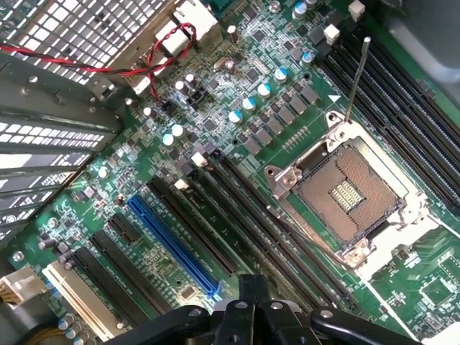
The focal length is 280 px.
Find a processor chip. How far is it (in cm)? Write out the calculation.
Pixel: (347, 194)
Edges: (319, 163), (375, 227)
Apparent size = √((375 - 319)² + (227 - 163)²) = 85 px
Real size ≈ 5.9 cm
Distance = focal length · real size / apparent size = 280 · 5.9 / 85 = 19.4 cm
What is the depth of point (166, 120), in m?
0.207
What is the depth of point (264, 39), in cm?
19.6
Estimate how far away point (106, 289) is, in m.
0.209
